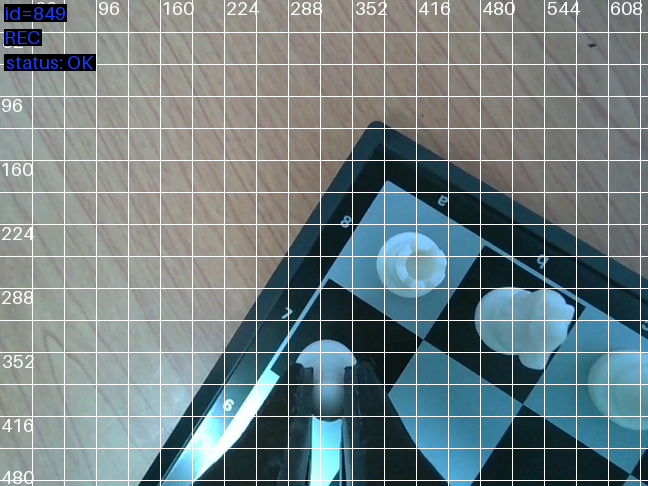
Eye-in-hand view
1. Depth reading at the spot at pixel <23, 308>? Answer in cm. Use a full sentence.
From the lens, the spot at pixel <23, 308> is about 14.4cm away.
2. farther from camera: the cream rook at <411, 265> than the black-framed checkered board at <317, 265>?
nope
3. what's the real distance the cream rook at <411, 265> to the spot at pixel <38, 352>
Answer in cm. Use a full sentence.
A string stretched from the cream rook at <411, 265> to the spot at pixel <38, 352> would measure 13.5cm.
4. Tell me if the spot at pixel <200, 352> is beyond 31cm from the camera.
nope
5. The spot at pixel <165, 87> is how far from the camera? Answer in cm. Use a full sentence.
The z-distance from the camera to the spot at pixel <165, 87> is 14.3cm.
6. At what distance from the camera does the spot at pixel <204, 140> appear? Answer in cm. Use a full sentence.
Along the camera's viewing axis, the spot at pixel <204, 140> is 14.0cm out.
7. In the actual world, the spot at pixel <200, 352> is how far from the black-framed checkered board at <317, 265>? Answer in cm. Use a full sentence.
The direct distance between the spot at pixel <200, 352> and the black-framed checkered board at <317, 265> works out to 5.3cm.
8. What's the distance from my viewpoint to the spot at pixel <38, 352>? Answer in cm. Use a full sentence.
The spot at pixel <38, 352> is at a depth of 14.2cm.
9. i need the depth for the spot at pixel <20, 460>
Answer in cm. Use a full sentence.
From the lens, the spot at pixel <20, 460> is about 14.1cm away.
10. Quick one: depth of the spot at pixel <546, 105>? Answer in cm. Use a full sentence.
The distance from the camera to the spot at pixel <546, 105> is 12.9cm.
